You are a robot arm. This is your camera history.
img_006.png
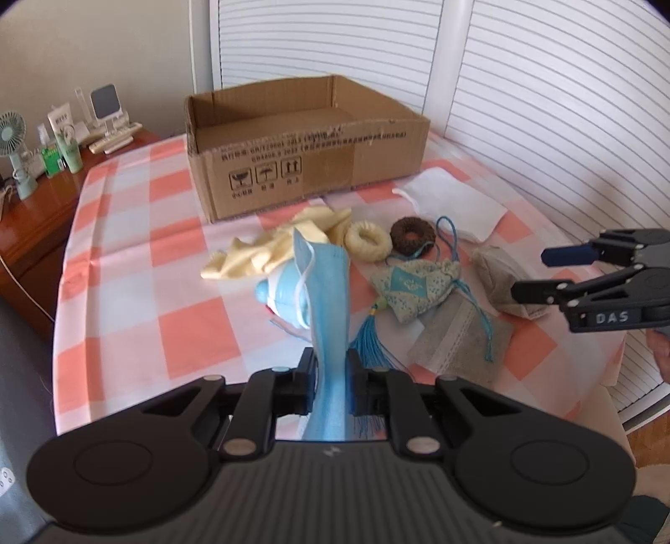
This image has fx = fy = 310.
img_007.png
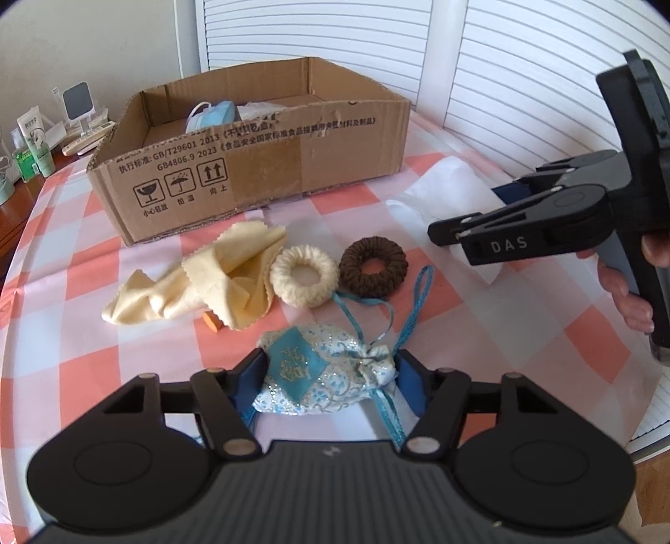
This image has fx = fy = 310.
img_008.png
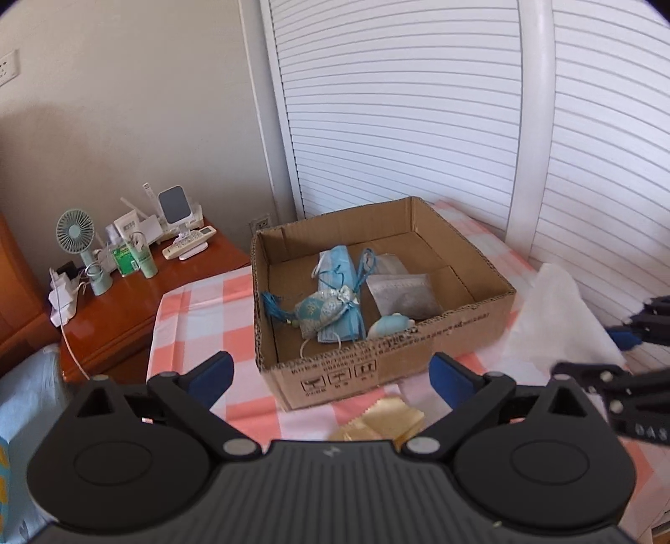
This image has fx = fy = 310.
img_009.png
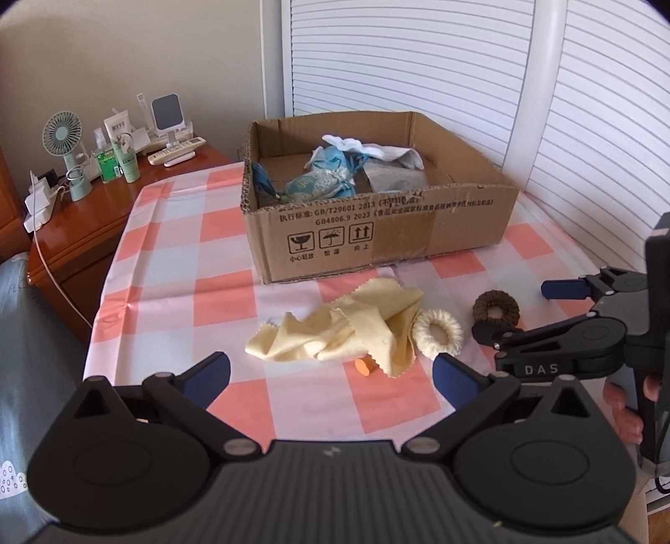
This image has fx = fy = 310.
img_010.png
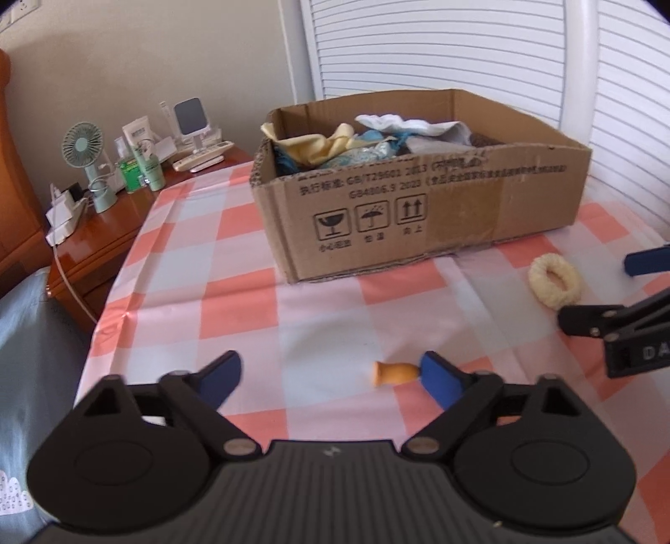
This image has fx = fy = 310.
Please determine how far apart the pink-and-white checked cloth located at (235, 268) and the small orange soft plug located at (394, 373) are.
149 mm
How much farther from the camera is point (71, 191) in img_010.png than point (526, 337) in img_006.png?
332 mm
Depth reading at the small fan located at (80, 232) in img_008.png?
535 mm
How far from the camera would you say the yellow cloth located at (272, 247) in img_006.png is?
235 mm
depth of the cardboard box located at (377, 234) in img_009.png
255 mm
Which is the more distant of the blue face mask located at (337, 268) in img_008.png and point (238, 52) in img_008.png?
point (238, 52) in img_008.png
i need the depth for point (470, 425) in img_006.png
63 mm
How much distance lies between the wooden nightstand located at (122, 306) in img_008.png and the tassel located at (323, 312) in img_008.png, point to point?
486 mm
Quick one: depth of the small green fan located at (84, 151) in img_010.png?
468 mm
